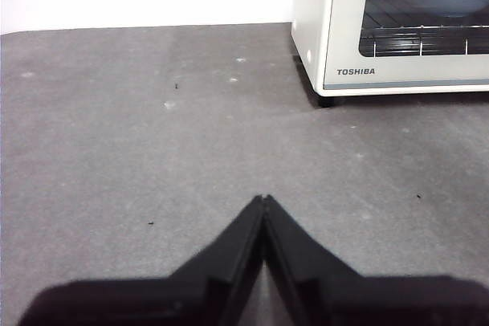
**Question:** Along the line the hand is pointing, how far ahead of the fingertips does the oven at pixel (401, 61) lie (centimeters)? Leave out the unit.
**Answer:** 28.6

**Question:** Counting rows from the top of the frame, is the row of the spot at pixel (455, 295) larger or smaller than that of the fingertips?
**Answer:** larger

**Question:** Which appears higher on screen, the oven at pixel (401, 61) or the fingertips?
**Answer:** the oven at pixel (401, 61)

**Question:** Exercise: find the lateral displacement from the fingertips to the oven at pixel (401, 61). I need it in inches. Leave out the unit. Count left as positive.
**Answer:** -5.8

